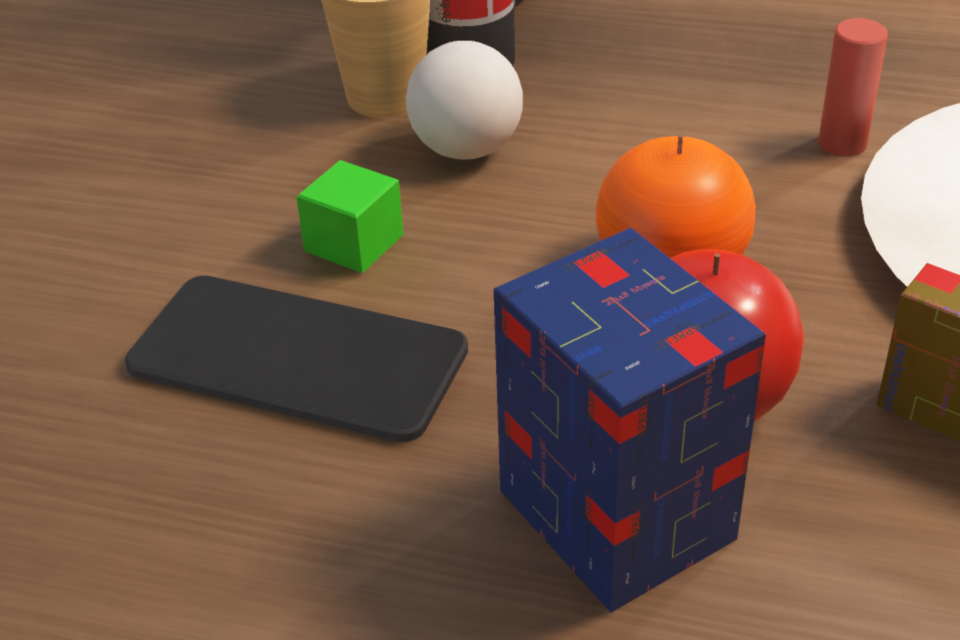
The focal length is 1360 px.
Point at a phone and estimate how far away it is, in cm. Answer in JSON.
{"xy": [301, 357], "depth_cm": 65.0}
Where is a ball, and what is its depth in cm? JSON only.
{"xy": [464, 100], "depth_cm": 74.1}
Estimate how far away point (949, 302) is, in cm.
57.5
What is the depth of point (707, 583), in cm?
55.1
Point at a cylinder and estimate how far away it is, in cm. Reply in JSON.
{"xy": [852, 86], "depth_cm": 74.7}
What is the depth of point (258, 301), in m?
0.683
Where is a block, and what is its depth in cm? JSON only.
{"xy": [350, 215], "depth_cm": 68.7}
